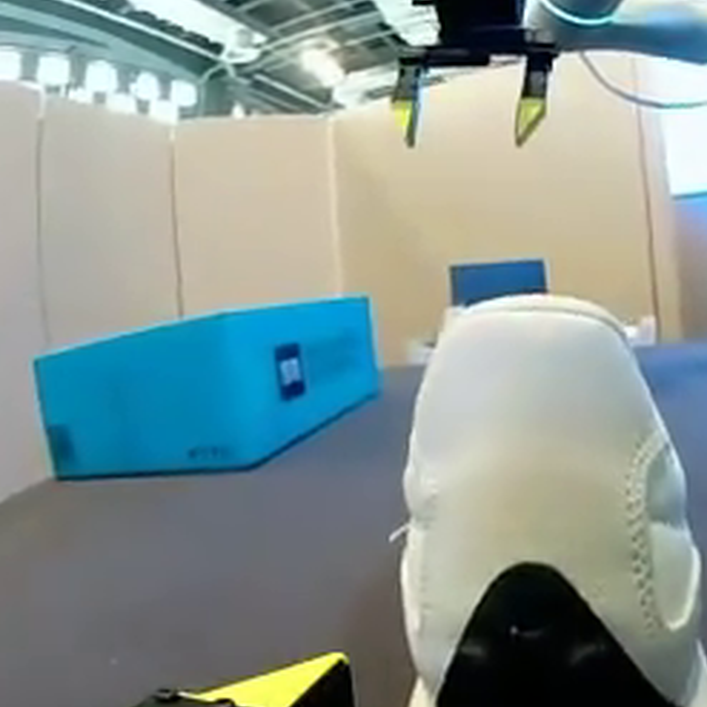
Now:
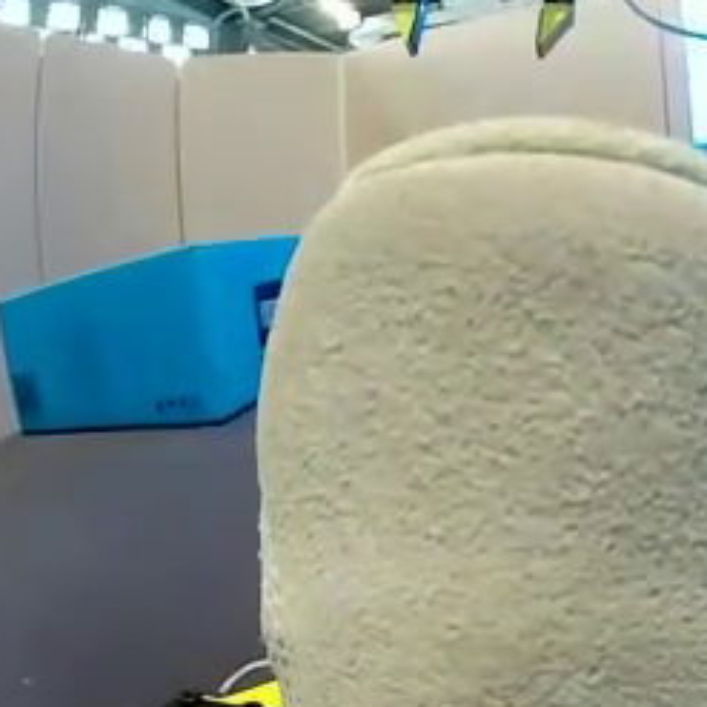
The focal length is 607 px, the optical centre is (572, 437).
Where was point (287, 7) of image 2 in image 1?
[271, 63]
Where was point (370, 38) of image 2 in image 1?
[354, 95]
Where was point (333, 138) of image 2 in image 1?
[324, 201]
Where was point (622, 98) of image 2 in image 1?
[600, 154]
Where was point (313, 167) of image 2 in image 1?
[304, 228]
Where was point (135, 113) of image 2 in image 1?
[132, 174]
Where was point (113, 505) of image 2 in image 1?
[166, 534]
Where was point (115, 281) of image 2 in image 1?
[150, 342]
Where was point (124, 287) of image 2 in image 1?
[159, 348]
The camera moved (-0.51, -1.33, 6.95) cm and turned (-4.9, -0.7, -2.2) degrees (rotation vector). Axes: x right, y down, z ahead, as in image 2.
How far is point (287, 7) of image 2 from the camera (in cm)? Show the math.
Match in image 1: (271, 63)
Lens distortion: too large to triangulate
Depth ≈ 416.2 cm
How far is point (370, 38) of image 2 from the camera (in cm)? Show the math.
Match in image 1: (354, 95)
Lens distortion: too large to triangulate
Depth ≈ 458.4 cm
